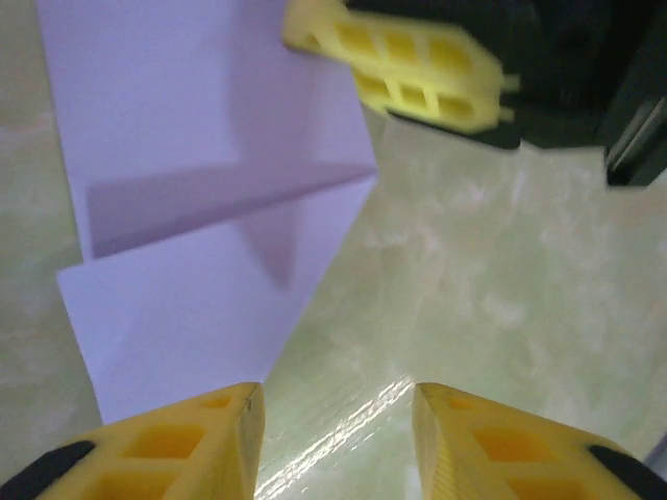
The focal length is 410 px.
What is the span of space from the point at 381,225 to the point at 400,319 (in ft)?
0.133

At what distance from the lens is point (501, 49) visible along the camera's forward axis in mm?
76

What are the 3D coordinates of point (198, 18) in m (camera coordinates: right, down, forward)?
(-0.047, -0.080, 0.140)

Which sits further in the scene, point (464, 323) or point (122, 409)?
point (464, 323)

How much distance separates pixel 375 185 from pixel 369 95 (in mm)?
61

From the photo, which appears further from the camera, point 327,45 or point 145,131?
point 145,131

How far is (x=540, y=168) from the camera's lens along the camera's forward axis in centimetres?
21.8

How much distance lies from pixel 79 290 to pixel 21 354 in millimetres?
25

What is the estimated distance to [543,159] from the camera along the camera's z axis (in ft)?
0.720

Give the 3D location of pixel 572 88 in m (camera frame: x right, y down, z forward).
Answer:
(0.048, -0.033, 0.082)

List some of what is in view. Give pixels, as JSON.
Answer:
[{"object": "folded paper", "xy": [208, 208]}]

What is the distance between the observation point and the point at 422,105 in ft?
0.357

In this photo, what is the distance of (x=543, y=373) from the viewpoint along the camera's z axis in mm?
198

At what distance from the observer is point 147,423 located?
0.234ft

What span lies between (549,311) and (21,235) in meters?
0.224

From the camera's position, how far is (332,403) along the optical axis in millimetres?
157

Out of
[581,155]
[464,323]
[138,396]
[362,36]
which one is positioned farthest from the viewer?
[581,155]

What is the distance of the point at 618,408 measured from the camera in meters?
0.213
